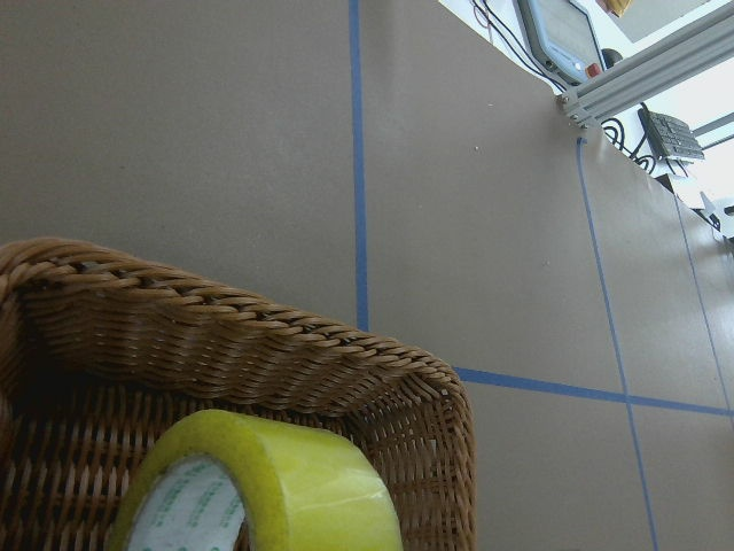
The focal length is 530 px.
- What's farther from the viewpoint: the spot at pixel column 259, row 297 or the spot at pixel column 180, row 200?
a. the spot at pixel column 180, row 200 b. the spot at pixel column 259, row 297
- a
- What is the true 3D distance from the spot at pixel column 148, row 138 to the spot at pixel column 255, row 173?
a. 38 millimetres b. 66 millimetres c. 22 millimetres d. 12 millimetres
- b
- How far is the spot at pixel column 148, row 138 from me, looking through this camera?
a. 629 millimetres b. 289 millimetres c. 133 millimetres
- b
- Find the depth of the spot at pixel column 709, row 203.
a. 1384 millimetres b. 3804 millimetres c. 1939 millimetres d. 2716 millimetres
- a
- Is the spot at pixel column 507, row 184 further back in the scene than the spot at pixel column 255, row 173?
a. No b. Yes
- b
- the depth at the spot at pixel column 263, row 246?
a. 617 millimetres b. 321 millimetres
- b
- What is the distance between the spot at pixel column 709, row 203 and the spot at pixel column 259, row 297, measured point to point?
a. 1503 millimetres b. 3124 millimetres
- a
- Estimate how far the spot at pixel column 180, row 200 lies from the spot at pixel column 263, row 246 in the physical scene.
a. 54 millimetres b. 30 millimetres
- a
